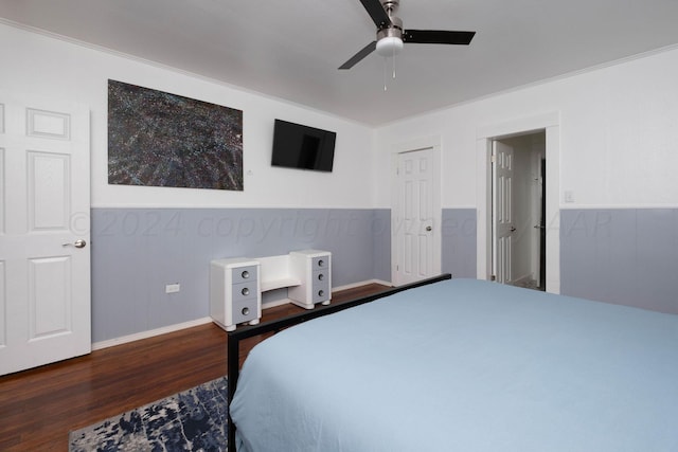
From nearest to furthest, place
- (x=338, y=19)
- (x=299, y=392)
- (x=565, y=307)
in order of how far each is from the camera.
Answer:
(x=299, y=392), (x=565, y=307), (x=338, y=19)

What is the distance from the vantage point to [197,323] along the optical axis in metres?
3.18

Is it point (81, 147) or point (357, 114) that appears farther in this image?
point (357, 114)

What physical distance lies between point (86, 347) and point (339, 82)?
3260 millimetres

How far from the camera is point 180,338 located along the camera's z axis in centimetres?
285

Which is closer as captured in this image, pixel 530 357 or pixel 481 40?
pixel 530 357

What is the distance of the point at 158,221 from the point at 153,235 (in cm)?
13

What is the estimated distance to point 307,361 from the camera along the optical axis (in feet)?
3.29

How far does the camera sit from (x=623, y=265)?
2816 mm

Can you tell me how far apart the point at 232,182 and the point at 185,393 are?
6.87 ft

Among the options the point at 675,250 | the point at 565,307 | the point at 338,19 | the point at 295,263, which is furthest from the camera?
the point at 295,263

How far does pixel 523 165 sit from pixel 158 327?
5.00m

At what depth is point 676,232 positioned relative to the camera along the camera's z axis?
2.57m

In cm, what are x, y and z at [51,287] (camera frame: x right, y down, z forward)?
(-216, 46, 236)

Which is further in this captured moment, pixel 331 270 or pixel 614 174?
pixel 331 270

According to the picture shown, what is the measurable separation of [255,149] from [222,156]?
1.36ft

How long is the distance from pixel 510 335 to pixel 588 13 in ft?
7.62

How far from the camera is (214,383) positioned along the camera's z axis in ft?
6.82

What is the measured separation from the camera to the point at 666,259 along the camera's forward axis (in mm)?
2613

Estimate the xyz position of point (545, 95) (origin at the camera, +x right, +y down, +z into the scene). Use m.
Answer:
(2.13, -1.35, 3.24)

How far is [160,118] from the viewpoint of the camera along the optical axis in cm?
288

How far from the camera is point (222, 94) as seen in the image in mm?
3295

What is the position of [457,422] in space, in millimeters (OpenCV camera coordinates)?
(265, 441, 701)
